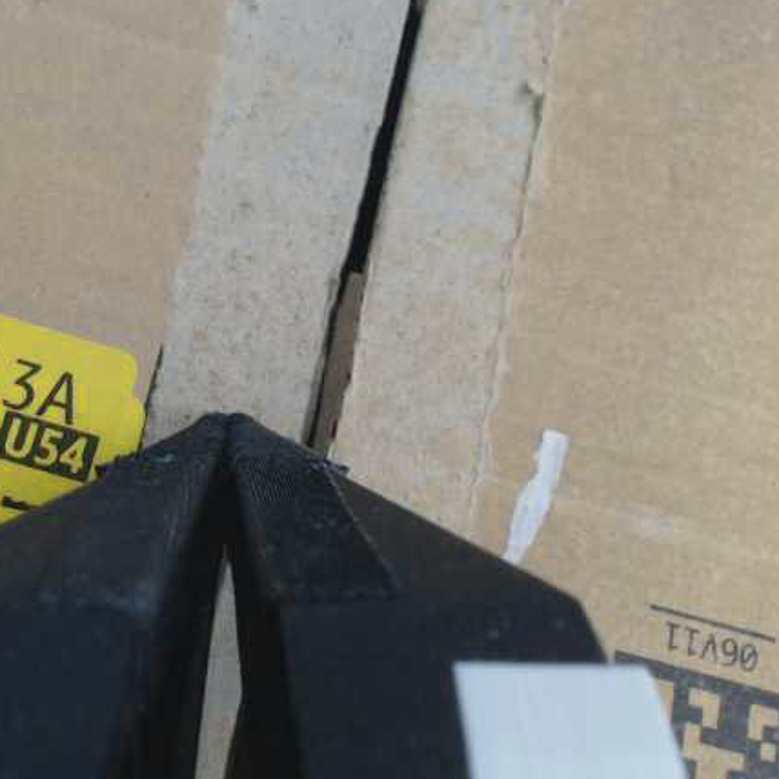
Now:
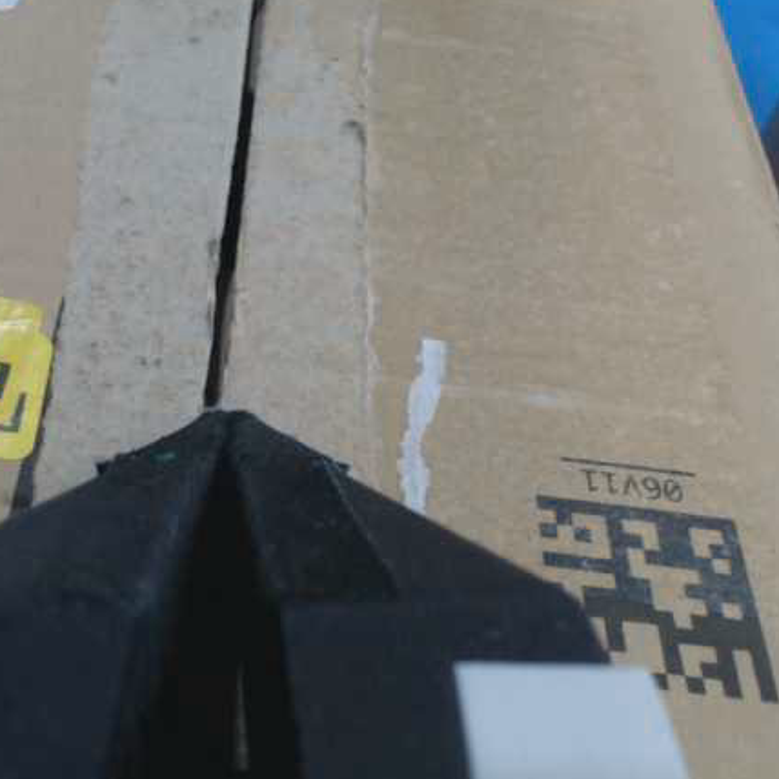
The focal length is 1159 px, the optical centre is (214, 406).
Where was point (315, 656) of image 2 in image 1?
on the gripper
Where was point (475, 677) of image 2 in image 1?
on the gripper
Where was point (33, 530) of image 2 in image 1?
on the gripper
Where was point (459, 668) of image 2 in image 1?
on the gripper
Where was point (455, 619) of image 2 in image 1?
on the gripper
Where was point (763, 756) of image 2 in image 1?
out of view
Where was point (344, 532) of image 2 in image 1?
on the gripper
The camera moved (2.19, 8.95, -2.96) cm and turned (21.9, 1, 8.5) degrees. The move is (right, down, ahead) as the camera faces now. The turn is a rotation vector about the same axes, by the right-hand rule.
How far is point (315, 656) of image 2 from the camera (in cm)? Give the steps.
Same point in image 1: it moves with the camera, so can't triangulate
Estimated depth ≈ 7.3 cm
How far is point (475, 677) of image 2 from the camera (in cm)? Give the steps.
Same point in image 1: it moves with the camera, so can't triangulate
Estimated depth ≈ 7.1 cm
